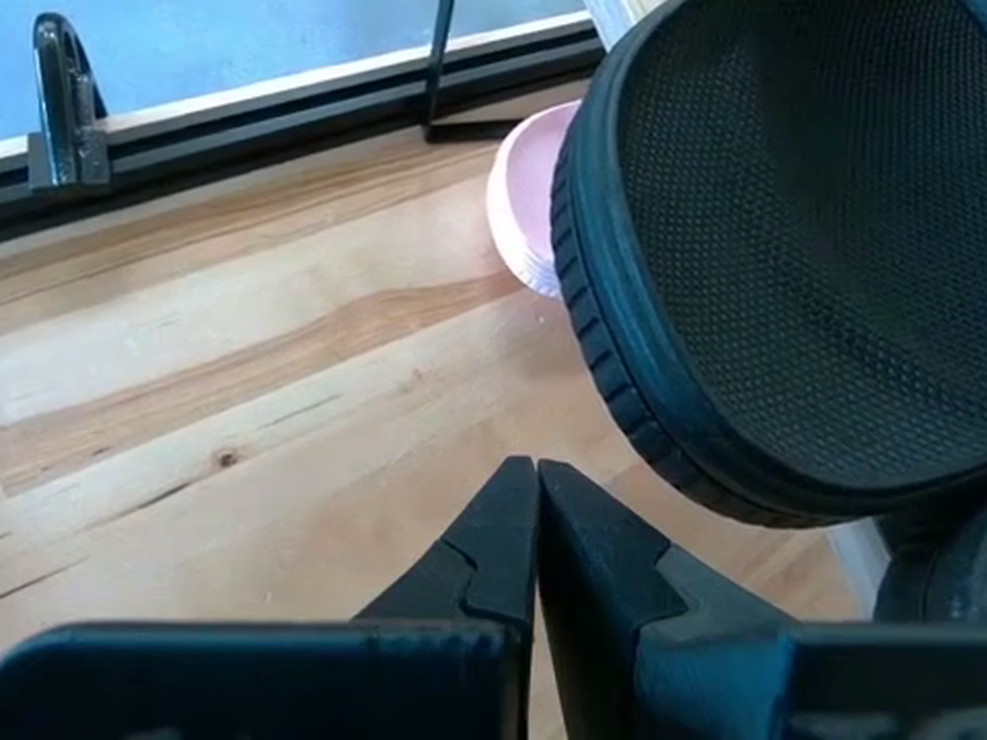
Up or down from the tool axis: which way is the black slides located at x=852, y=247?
up

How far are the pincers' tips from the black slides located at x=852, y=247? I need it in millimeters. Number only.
63

